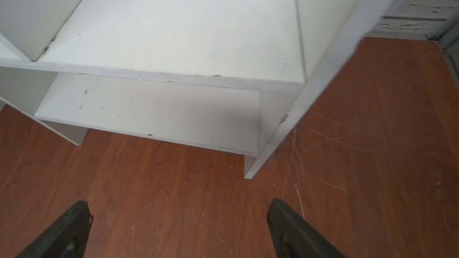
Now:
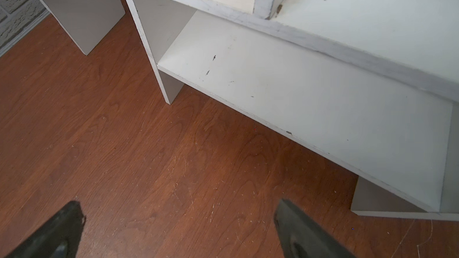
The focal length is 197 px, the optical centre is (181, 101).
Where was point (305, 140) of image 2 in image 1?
[163, 136]
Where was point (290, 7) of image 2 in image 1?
[55, 46]
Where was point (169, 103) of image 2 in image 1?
[79, 144]
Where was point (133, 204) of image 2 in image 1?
out of view
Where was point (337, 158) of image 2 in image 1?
[188, 142]
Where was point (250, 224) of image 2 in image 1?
[168, 228]
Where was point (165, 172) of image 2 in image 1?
hidden
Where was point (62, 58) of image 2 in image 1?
out of view
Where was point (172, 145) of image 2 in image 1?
[86, 184]
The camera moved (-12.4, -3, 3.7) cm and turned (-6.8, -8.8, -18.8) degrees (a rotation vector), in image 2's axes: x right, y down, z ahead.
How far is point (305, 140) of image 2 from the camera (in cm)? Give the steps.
In image 1: (163, 136)
Lens distortion: small
Corrected for the turn = (163, 136) rotated by (6.8, 8.8, 18.8) degrees = (186, 110)
Parallax in x = 186 − 305 = -119 px
Pixels from centre = 186 − 181 = 5 px
Depth = (focal length × move right − pixels from centre × move ahead) ÷ parallax = (197 × (-12.4) − 5 × 3.7) ÷ (-119) = (-2442.8 − 18.5) ÷ (-119) = -2461.3 ÷ (-119) = 20.7 cm
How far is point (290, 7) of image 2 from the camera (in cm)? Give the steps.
In image 1: (55, 46)
Lens distortion: small, but non-square pixels can throw off triangulation
Depth ≈ 12.4 cm
